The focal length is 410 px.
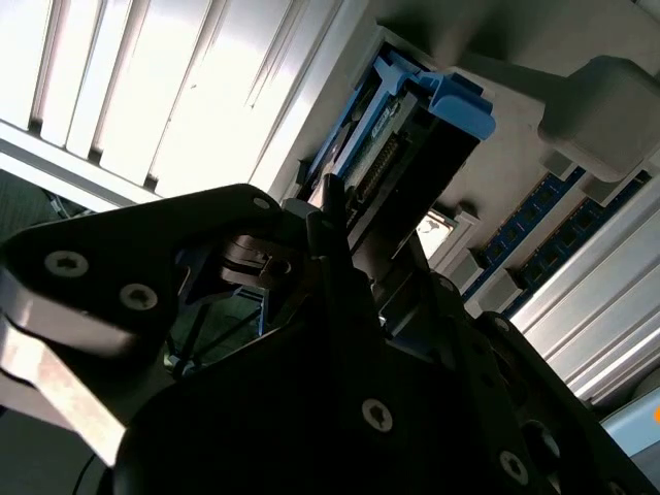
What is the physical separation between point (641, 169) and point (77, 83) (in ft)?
1.162

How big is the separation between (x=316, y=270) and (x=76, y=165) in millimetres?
258

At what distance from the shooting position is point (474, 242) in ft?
0.977

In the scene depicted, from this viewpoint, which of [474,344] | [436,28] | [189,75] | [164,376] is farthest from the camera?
[189,75]

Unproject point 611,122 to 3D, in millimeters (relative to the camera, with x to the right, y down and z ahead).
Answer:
(83, -36, 118)

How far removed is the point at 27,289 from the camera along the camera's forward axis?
2.40 inches

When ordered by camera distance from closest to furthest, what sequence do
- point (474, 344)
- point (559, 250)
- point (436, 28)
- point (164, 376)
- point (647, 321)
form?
point (164, 376), point (474, 344), point (436, 28), point (559, 250), point (647, 321)

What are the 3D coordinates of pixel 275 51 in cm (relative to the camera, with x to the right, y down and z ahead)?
(-3.2, -11.7, 24.4)

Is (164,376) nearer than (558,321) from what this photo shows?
Yes

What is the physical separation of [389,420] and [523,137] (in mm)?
246

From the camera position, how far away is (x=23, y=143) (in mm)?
271

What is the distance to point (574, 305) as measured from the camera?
0.335 metres

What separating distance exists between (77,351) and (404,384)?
59mm

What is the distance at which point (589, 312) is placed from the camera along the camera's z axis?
338 millimetres

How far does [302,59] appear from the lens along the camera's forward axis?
0.246 m

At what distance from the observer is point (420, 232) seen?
0.919 ft

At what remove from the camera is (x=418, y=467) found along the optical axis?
0.065 m

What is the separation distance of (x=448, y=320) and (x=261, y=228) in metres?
0.053

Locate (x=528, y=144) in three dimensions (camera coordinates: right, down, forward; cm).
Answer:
(12.9, -6.5, 26.2)

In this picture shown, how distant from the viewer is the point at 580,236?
27.0 centimetres

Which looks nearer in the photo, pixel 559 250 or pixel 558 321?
pixel 559 250

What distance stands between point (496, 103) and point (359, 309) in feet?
0.704

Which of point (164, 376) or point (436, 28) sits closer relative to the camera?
point (164, 376)
